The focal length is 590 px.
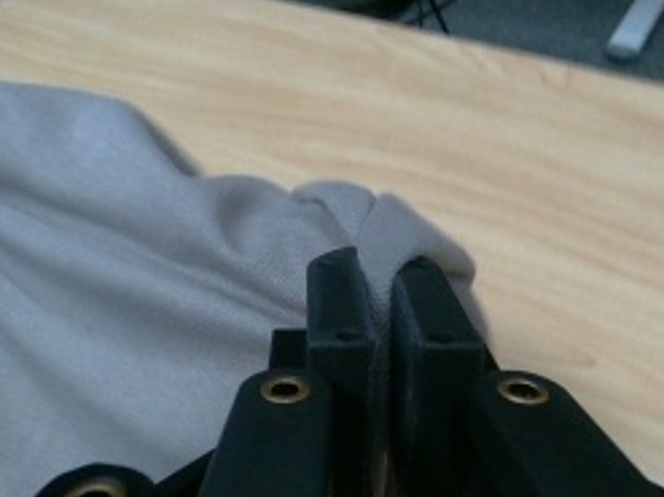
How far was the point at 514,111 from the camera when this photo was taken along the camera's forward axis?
0.329m

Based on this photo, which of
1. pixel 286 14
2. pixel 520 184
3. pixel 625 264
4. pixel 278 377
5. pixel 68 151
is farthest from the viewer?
pixel 286 14

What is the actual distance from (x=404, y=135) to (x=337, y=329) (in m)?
0.261

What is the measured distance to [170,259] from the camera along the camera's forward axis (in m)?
0.111

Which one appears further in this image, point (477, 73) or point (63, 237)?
point (477, 73)

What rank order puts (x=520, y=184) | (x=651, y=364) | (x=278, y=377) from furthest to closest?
1. (x=520, y=184)
2. (x=651, y=364)
3. (x=278, y=377)

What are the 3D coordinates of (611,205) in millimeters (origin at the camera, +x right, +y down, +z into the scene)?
(130, -20, 278)

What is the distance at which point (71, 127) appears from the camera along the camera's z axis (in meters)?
0.125

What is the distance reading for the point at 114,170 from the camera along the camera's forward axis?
0.119 meters

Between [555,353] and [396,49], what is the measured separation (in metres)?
0.229

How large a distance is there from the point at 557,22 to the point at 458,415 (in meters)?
1.697

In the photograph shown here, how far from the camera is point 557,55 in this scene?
1464 millimetres

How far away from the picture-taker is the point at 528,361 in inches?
9.04

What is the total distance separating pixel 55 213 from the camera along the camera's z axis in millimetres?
121

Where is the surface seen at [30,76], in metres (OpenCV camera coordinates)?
(-0.209, -0.119, 0.401)

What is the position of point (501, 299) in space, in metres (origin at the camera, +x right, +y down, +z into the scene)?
(0.071, 0.022, 0.250)

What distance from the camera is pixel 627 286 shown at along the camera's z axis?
0.814 ft

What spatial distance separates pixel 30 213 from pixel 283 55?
0.955 ft

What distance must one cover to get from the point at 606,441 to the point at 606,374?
17.9cm

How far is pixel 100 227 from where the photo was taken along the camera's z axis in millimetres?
118

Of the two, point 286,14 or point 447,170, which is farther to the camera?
point 286,14

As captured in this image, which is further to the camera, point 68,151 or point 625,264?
point 625,264

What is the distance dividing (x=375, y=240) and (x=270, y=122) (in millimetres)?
252
